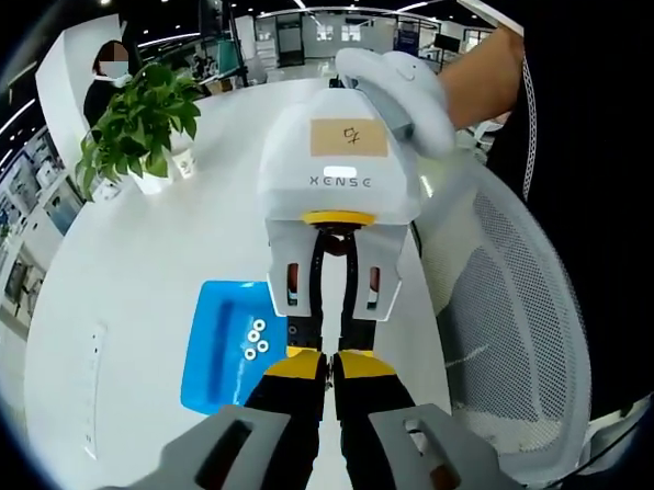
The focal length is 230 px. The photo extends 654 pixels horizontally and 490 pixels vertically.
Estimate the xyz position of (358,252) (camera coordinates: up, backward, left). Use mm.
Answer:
(-4, -134, -18)

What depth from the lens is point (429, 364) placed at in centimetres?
24.4

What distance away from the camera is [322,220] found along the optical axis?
0.079 metres

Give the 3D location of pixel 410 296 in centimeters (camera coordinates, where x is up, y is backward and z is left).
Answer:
(-7.3, -30.7, -11.9)

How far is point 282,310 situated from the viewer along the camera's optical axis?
0.141 metres

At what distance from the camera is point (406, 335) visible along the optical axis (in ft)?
0.892

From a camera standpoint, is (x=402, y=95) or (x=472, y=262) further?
(x=472, y=262)

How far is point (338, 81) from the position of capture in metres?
0.094

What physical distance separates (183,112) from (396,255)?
54.3 centimetres

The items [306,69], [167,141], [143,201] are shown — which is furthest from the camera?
[306,69]

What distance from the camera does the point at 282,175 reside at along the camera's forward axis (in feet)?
0.228

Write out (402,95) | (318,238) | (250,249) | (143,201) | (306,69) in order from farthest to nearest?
(306,69) > (143,201) > (250,249) > (318,238) > (402,95)

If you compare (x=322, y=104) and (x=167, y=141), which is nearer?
(x=322, y=104)

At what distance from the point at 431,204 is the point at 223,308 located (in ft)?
1.192

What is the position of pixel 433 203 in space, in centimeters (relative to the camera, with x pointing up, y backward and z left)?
(6.9, -35.0, -17.6)

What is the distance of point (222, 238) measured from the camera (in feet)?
1.278

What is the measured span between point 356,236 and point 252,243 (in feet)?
0.931

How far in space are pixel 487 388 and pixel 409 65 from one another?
0.322m

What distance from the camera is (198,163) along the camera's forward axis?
1.899 ft

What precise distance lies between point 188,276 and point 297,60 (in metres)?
5.772

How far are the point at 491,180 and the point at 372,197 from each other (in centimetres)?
28.5

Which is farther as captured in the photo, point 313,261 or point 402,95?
point 313,261

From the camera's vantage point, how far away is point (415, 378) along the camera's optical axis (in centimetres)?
23.5
